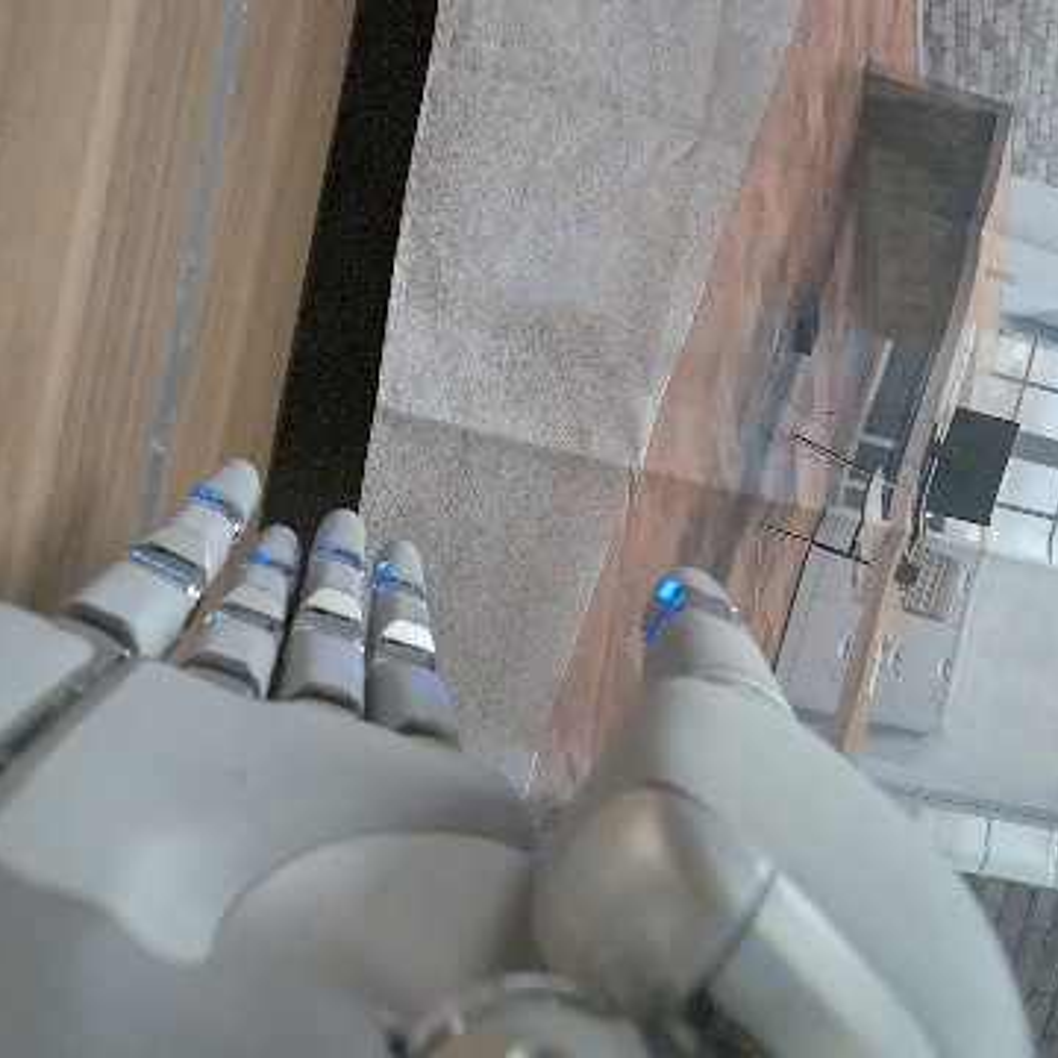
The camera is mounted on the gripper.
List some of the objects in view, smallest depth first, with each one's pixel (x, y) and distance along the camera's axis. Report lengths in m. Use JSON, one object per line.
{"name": "wooden desk", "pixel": [936, 154], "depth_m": 0.477}
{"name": "black monitor", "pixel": [971, 459], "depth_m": 0.498}

